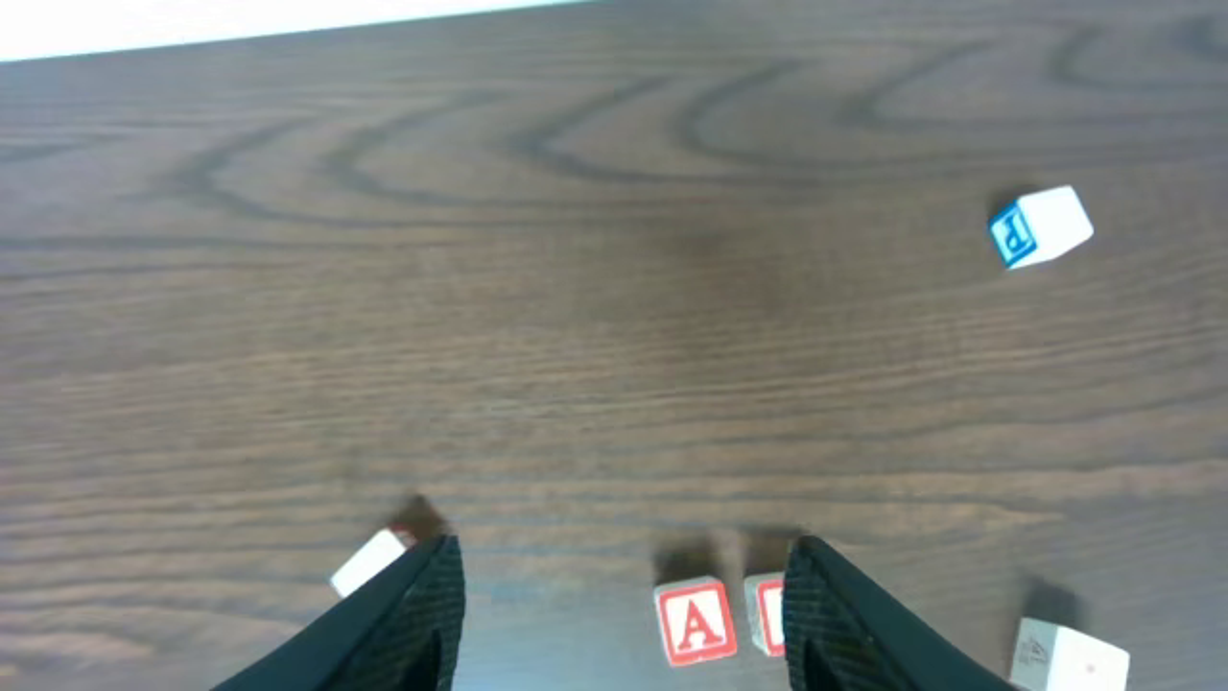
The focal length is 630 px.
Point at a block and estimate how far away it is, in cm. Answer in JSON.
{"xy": [1042, 227], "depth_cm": 32.3}
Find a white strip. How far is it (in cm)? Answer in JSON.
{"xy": [177, 27], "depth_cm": 38.8}
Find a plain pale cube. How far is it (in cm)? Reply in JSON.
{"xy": [373, 549], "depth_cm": 27.7}
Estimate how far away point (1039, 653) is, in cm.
27.8
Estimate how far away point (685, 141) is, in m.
0.369
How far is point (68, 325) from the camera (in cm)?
33.6
